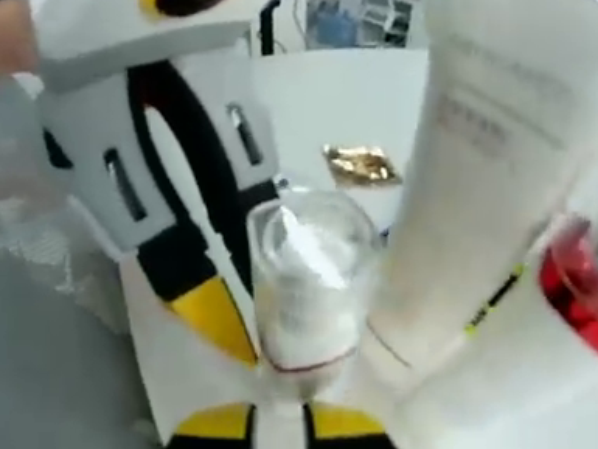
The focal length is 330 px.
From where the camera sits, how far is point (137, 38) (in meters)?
0.073

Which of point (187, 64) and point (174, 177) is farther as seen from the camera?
point (174, 177)

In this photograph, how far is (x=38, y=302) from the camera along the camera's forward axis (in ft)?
0.602

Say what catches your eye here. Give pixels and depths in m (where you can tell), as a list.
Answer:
- red-collared bottle [580, 300]
- tube [488, 153]: 0.073 m

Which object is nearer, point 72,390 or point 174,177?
point 72,390

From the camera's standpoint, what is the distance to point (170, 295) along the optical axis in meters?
0.102

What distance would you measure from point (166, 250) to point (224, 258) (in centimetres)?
12.3

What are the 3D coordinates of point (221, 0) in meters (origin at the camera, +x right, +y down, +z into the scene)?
(-0.021, -0.067, 0.078)

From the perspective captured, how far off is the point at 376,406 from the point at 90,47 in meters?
0.195

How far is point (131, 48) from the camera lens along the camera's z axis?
7.7 centimetres

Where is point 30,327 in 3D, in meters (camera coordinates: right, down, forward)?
(-0.192, 0.068, 0.166)

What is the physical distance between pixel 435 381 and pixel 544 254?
0.081 m

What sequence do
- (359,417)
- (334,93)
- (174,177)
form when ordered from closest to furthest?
(359,417) < (174,177) < (334,93)

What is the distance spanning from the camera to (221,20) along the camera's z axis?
88 mm

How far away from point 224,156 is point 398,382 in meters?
0.140

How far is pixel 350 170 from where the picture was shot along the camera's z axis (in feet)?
0.986

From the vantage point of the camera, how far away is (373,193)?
278mm

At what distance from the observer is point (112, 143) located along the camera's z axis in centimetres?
9.2
